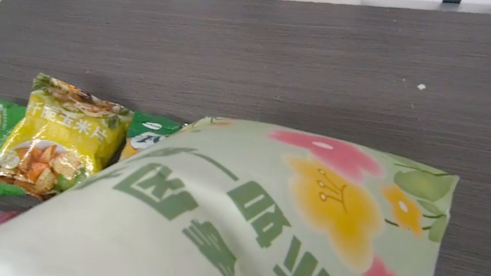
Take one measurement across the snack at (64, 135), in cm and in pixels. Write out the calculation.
Actual span ≈ 12.5 cm
Edges: (32, 194), (88, 93)
Span in the image = √((88 − 32)² + (194 − 93)²) = 115 px
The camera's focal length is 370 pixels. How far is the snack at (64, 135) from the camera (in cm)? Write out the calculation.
Depth = focal length × actual span / span in the image = 370 × 12.5 / 115 = 40.2 cm
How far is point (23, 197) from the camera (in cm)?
45.9
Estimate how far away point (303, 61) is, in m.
0.445
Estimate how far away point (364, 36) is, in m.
0.439
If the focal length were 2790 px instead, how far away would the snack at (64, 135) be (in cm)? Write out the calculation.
Depth = focal length × actual span / span in the image = 2790 × 12.5 / 115 = 303.3 cm
